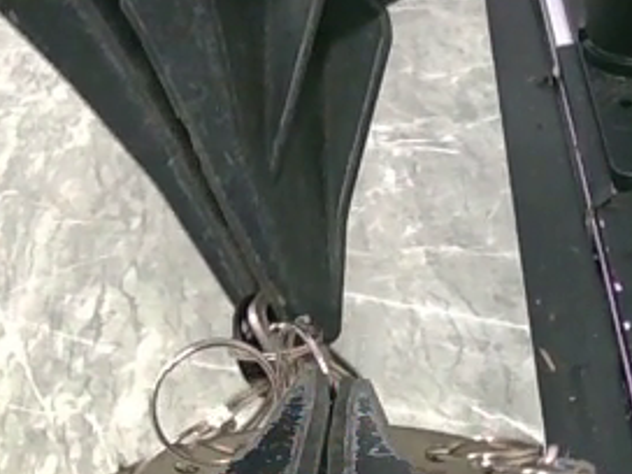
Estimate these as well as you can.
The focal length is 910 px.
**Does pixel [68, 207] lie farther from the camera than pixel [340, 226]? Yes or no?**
yes

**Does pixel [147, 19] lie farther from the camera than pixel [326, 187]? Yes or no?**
no

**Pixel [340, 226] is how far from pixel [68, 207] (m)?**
0.342 meters

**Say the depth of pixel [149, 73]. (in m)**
0.178 meters

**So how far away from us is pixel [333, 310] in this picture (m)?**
0.187 meters

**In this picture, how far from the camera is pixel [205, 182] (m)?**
0.182 meters

